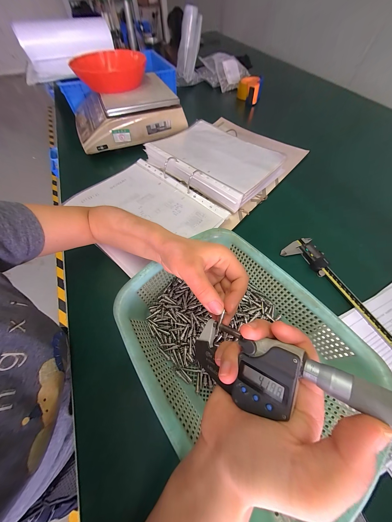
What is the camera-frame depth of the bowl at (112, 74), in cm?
46.4
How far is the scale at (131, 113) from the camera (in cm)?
51.9
